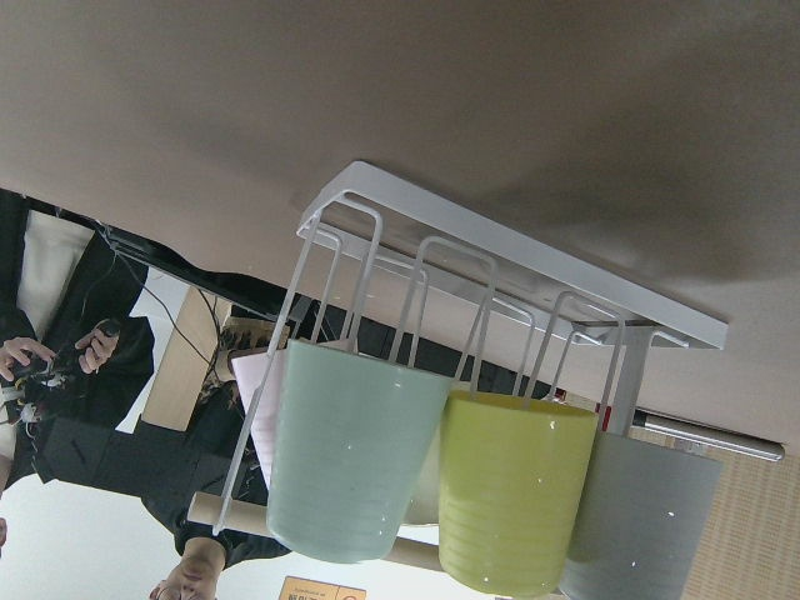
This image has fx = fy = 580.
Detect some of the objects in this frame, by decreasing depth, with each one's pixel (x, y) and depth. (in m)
1. white metal cup rack: [695, 318]; 0.311 m
2. gray cup: [644, 509]; 0.264 m
3. yellow cup: [511, 480]; 0.248 m
4. light green cup: [355, 431]; 0.230 m

